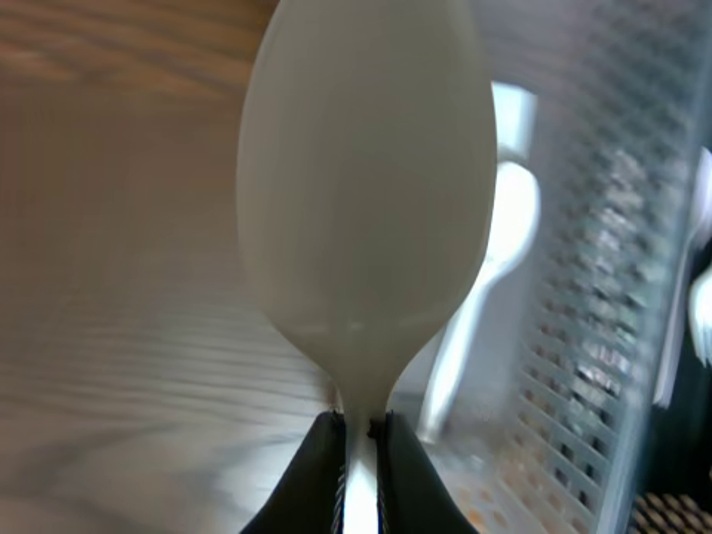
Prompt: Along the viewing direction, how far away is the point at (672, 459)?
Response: Approximately 30.4 centimetres.

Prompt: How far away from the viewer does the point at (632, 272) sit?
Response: Depth: 21.6 centimetres.

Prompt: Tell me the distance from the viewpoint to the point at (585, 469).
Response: I'd estimate 22.6 centimetres.

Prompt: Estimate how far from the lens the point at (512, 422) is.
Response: Estimated at 29.3 centimetres.

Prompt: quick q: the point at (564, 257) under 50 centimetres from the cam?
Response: yes

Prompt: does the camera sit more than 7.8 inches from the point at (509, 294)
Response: yes

